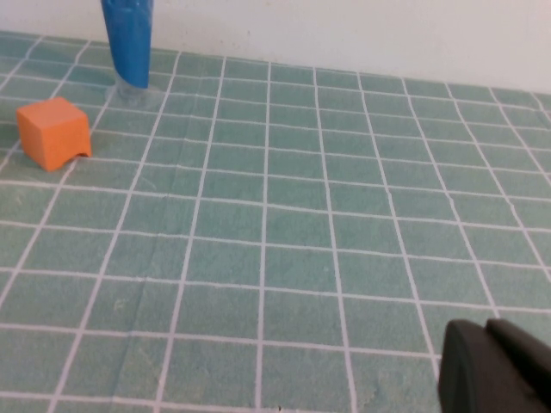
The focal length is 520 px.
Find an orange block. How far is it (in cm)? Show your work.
Location: (54, 132)
Edges: (21, 142), (88, 125)
Size in pixels = √((88 - 21)² + (142 - 125)²) = 69 px
True size ≈ 5.0 cm
Distance from the camera = focal length × true size / size in pixels = 520 × 5.0 / 69 = 37.7 cm
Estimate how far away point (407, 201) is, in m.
0.417
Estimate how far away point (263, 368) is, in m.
0.282
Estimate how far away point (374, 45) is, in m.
0.567
